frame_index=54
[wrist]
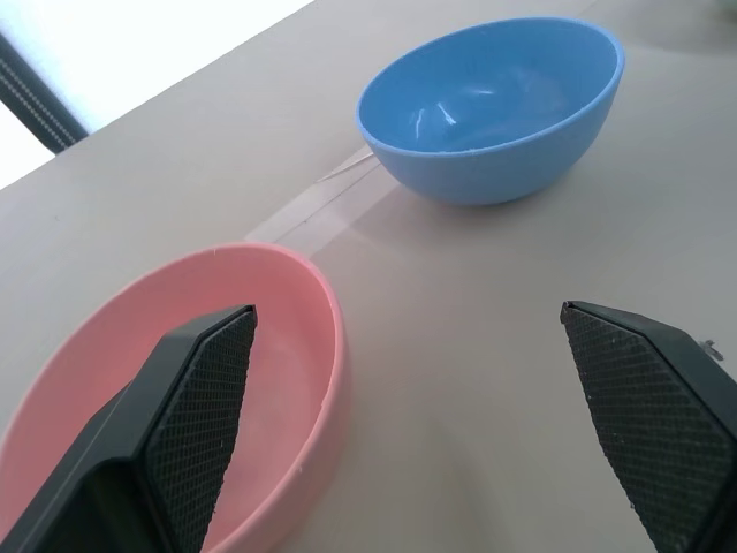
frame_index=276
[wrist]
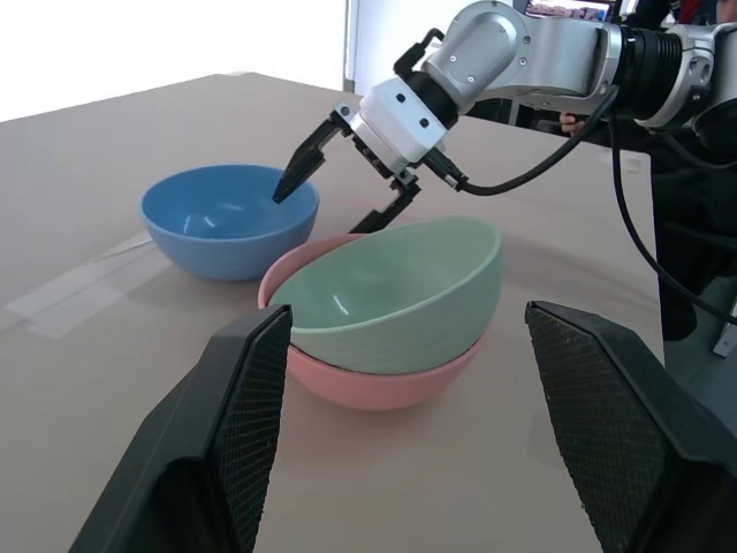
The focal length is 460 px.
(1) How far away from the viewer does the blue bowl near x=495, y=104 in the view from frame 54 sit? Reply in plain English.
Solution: The camera's distance to the blue bowl near x=495, y=104 in the view from frame 54 comes out to 11.8 inches.
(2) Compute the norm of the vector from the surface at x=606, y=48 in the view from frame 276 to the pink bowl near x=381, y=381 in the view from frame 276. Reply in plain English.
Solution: The vector from the surface at x=606, y=48 in the view from frame 276 to the pink bowl near x=381, y=381 in the view from frame 276 has a length of 10.6 inches.
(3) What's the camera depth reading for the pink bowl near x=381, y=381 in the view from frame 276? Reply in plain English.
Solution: The z-distance from the camera to the pink bowl near x=381, y=381 in the view from frame 276 is 8.4 inches.
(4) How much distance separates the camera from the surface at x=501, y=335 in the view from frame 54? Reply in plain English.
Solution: The distance from the camera to the surface at x=501, y=335 in the view from frame 54 is 8.0 inches.
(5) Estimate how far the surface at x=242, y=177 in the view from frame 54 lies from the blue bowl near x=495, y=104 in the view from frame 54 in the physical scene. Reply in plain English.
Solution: As the crow flies, the blue bowl near x=495, y=104 in the view from frame 54 to the surface at x=242, y=177 in the view from frame 54 is 8.4 inches.
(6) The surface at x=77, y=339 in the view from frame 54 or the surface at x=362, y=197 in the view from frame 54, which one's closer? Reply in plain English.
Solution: Of the surface at x=362, y=197 in the view from frame 54 and the surface at x=77, y=339 in the view from frame 54, nearest the camera position is the surface at x=77, y=339 in the view from frame 54.
